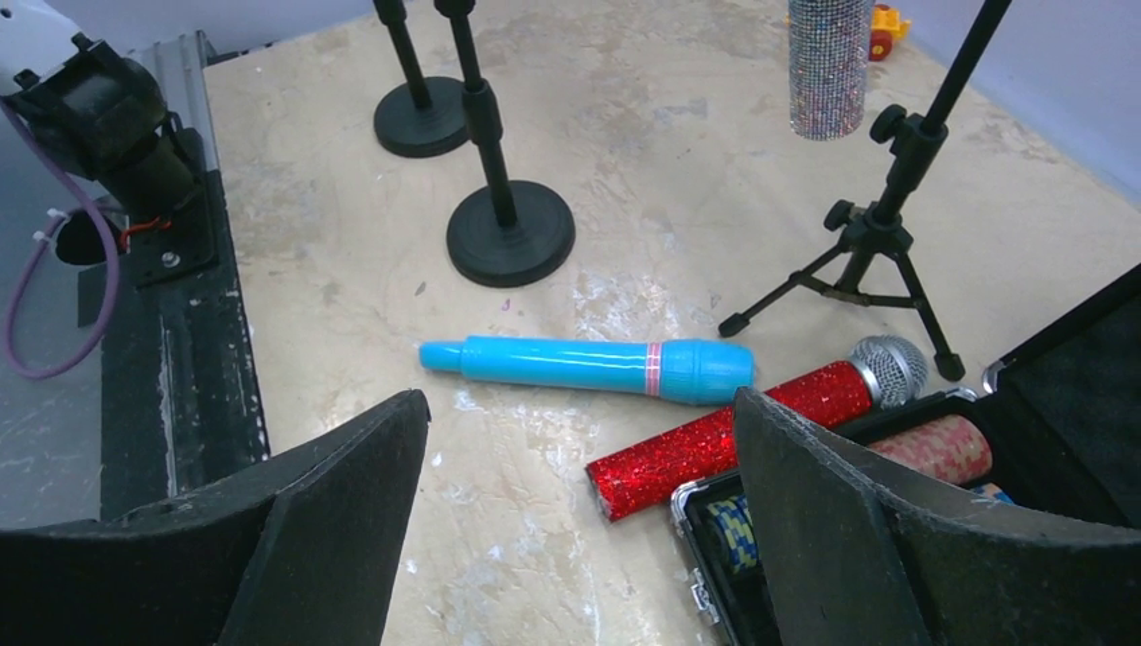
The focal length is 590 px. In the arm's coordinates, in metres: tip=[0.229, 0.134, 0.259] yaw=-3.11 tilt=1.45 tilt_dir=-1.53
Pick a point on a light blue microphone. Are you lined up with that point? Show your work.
Light blue microphone: pixel (690, 370)
Spot straight below the gripper: (604, 618)
Gap right in the image ~ 0.062 m
Gap up in the image ~ 0.138 m
Image right, in the arm's axes = (cos(yaw), sin(yaw)) = (cos(-3.11), sin(-3.11)) = (-1.000, -0.032)
Image up, in the arm's axes = (-sin(yaw), cos(yaw)) = (0.032, -1.000)
Move = gap right * image right + gap up * image up = 0.062 * (-1.000, -0.032) + 0.138 * (0.032, -1.000) = (-0.058, -0.140) m
Goal = tip + move = (0.229, 0.134) + (-0.058, -0.140) = (0.171, -0.006) m
Distance to move = sqrt((-0.058)**2 + (-0.140)**2) = 0.152 m
Lined up (within 0.02 m)? 0.152 >= 0.02, so no
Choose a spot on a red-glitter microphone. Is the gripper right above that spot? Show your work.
Red-glitter microphone: pixel (877, 380)
Spot straight below the gripper: (604, 618)
Gap right in the image ~ 0.178 m
Gap up in the image ~ 0.125 m
Image right, in the arm's axes = (cos(yaw), sin(yaw)) = (cos(-3.11), sin(-3.11)) = (-1.000, -0.032)
Image up, in the arm's axes = (-sin(yaw), cos(yaw)) = (0.032, -1.000)
Move = gap right * image right + gap up * image up = 0.178 * (-1.000, -0.032) + 0.125 * (0.032, -1.000) = (-0.174, -0.131) m
Goal = tip + move = (0.229, 0.134) + (-0.174, -0.131) = (0.055, 0.003) m
Distance to move = sqrt((-0.174)**2 + (-0.131)**2) = 0.218 m
Lined up (within 0.02 m)? 0.218 >= 0.02, so no
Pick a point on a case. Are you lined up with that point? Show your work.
Case: pixel (1055, 417)
Spot straight below the gripper: (604, 618)
Gap right in the image ~ 0.270 m
Gap up in the image ~ 0.092 m
Image right, in the arm's axes = (cos(yaw), sin(yaw)) = (cos(-3.11), sin(-3.11)) = (-1.000, -0.032)
Image up, in the arm's axes = (-sin(yaw), cos(yaw)) = (0.032, -1.000)
Move = gap right * image right + gap up * image up = 0.270 * (-1.000, -0.032) + 0.092 * (0.032, -1.000) = (-0.267, -0.101) m
Goal = tip + move = (0.229, 0.134) + (-0.267, -0.101) = (-0.038, 0.033) m
Distance to move = sqrt((-0.267)**2 + (-0.101)**2) = 0.285 m
Lined up (within 0.02 m)? 0.285 >= 0.02, so no
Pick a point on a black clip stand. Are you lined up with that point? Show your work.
Black clip stand: pixel (873, 236)
Spot straight below the gripper: (604, 618)
Gap right in the image ~ 0.179 m
Gap up in the image ~ 0.197 m
Image right, in the arm's axes = (cos(yaw), sin(yaw)) = (cos(-3.11), sin(-3.11)) = (-1.000, -0.032)
Image up, in the arm's axes = (-sin(yaw), cos(yaw)) = (0.032, -1.000)
Move = gap right * image right + gap up * image up = 0.179 * (-1.000, -0.032) + 0.197 * (0.032, -1.000) = (-0.173, -0.203) m
Goal = tip + move = (0.229, 0.134) + (-0.173, -0.203) = (0.056, -0.069) m
Distance to move = sqrt((-0.173)**2 + (-0.203)**2) = 0.267 m
Lined up (within 0.02 m)? 0.267 >= 0.02, so no
